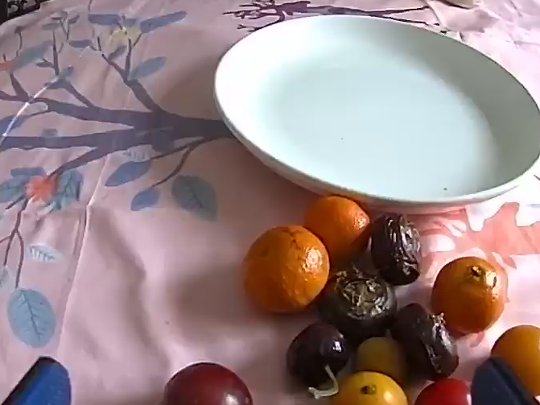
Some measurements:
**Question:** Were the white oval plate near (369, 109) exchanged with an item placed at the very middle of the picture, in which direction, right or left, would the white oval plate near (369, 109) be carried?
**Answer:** Left.

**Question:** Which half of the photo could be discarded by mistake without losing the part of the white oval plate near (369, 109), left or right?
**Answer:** Left.

